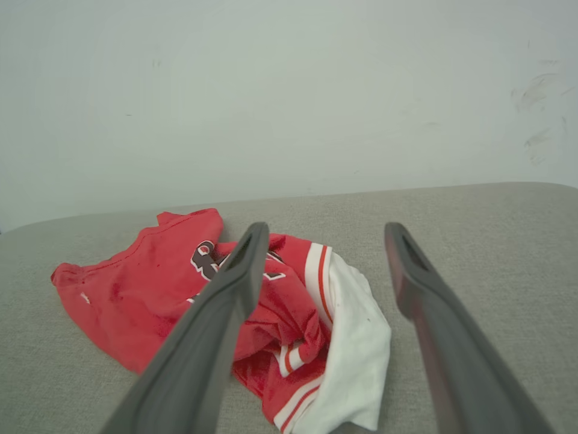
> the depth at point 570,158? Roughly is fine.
0.53 meters
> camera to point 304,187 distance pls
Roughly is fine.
0.68 meters
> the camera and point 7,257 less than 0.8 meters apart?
yes
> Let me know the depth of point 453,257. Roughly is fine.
0.29 meters
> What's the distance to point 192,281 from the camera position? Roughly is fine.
0.29 meters
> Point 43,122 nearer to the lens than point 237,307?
no
